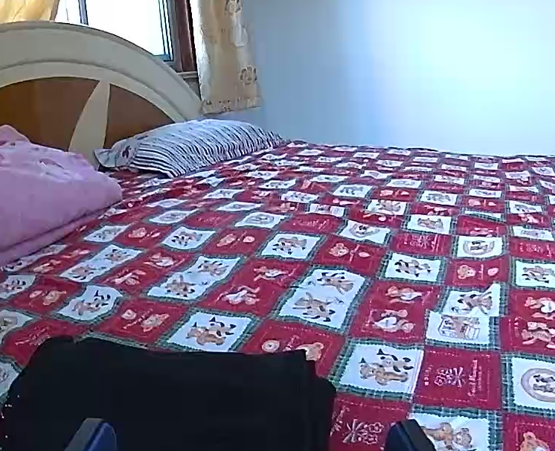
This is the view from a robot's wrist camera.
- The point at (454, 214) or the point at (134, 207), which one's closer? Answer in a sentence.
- The nearer to the camera, of the point at (134, 207) and the point at (454, 214), is the point at (454, 214).
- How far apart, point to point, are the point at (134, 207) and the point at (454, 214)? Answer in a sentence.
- The distance from the point at (134, 207) to the point at (454, 214) is 686 mm.
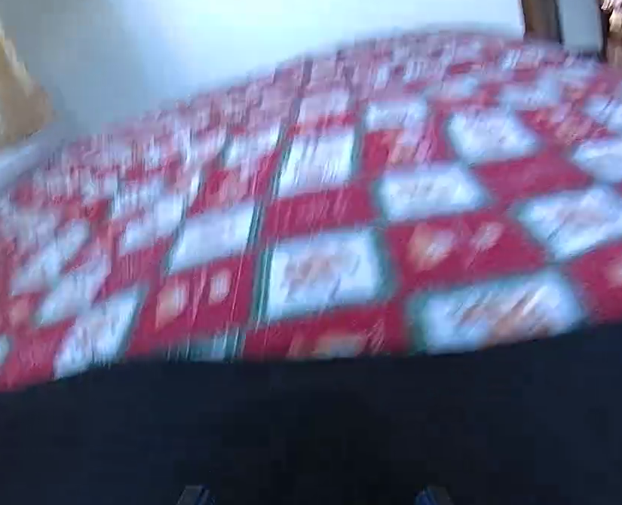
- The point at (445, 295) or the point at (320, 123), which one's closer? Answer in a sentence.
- The nearer to the camera, of the point at (320, 123) and the point at (445, 295), is the point at (445, 295).
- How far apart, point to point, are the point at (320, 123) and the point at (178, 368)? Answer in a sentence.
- The distance from the point at (320, 123) to the point at (178, 368) is 447 mm.
